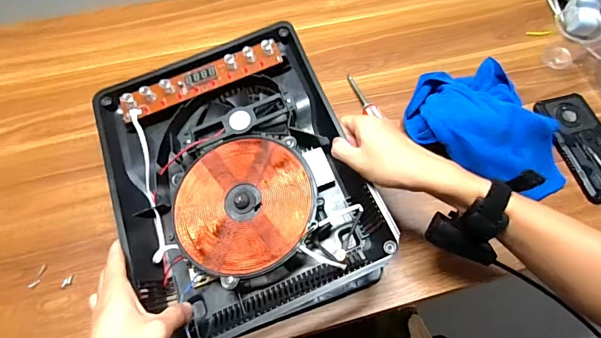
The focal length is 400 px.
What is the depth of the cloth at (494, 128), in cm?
55.8
